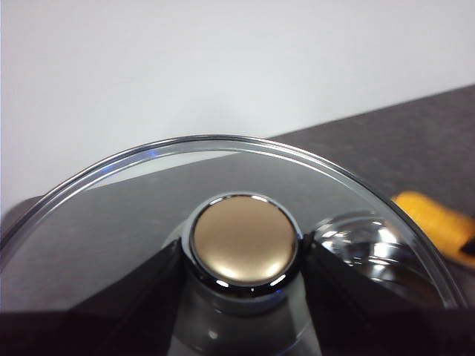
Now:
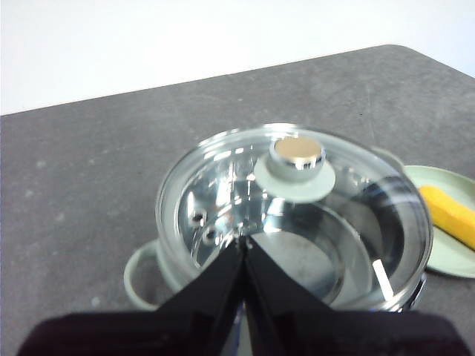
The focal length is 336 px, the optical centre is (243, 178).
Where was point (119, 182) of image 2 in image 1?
hidden
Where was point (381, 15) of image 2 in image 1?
out of view
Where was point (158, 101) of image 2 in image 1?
hidden
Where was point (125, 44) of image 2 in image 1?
[249, 105]
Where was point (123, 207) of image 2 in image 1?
hidden
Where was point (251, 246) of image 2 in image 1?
on the gripper
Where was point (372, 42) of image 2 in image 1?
out of view
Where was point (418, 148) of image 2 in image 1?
out of view
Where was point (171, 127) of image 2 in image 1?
[286, 178]
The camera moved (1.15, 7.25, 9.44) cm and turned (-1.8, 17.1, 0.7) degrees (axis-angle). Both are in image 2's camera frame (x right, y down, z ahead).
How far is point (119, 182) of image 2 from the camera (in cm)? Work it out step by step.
Match in image 1: hidden, so can't triangulate
Estimated depth ≈ 52.8 cm
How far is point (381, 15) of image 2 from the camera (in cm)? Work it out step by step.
Match in image 1: out of view, so can't triangulate
Estimated depth ≈ 95.2 cm
